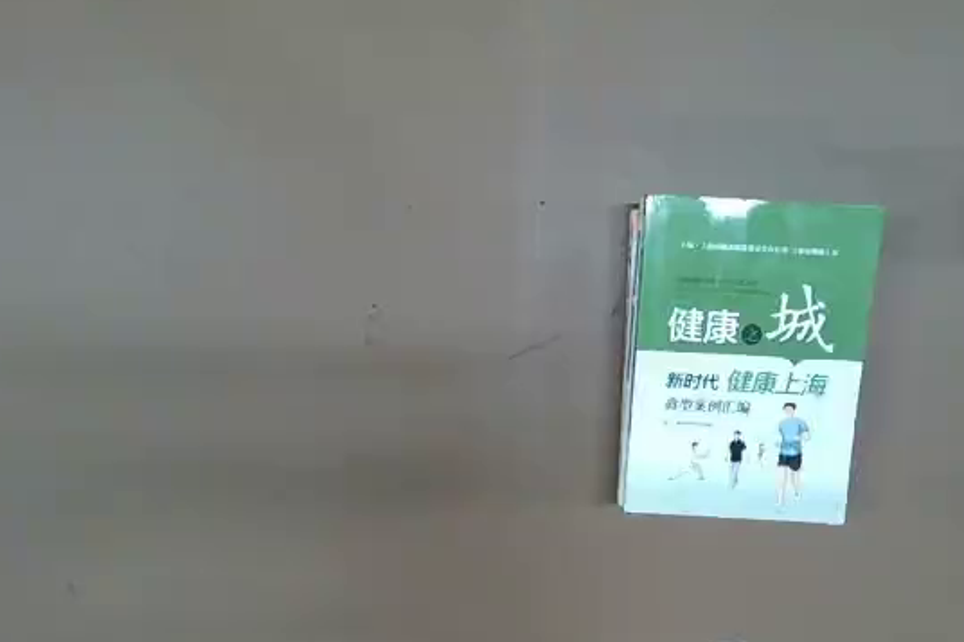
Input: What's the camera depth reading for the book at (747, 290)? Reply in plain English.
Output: Around 0.512 meters.
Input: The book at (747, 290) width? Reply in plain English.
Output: I'd estimate 0.178 meters.
